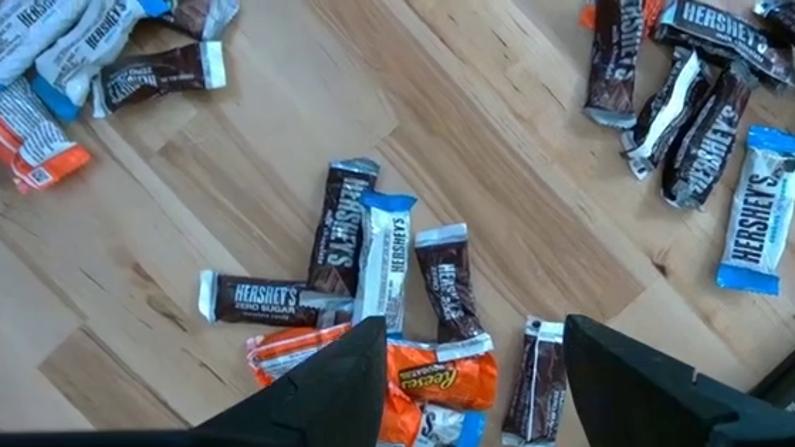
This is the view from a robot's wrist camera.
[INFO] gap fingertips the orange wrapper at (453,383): 159 millimetres
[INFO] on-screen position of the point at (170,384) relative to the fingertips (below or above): below
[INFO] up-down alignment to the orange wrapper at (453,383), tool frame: 102 millimetres down
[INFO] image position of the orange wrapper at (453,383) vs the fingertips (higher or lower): lower
